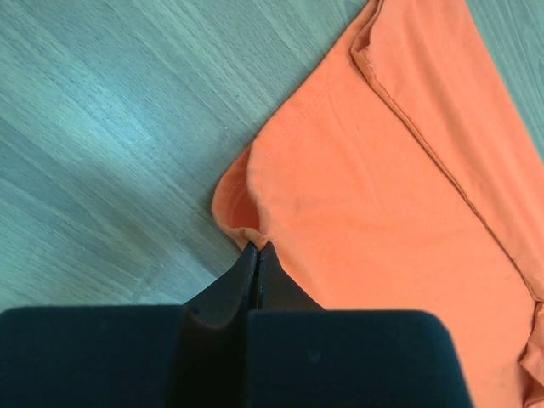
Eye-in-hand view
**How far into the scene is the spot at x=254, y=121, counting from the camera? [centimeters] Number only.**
20.4

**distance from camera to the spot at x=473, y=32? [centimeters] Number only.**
28.7

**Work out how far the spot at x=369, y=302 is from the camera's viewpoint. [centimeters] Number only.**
26.1

